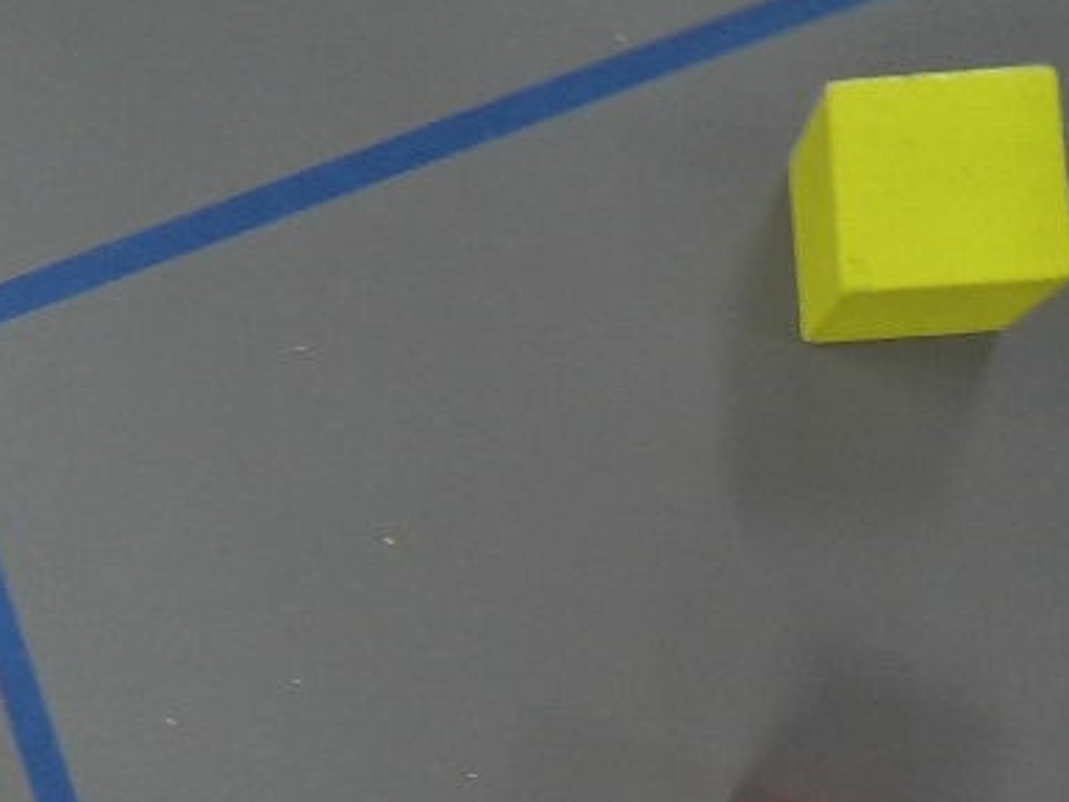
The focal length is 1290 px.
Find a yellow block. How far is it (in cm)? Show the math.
Position in the image: (926, 176)
Opposite edges: (795, 213), (1066, 194)
Span in pixels = √((1066 - 795)² + (213 - 194)²) = 272 px
Physical span ≈ 6.2 cm
Depth = focal length × physical span / span in pixels = 1290 × 6.2 / 272 = 29.4 cm
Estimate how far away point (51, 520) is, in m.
0.330
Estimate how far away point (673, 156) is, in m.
0.333
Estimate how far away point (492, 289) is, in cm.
33.2
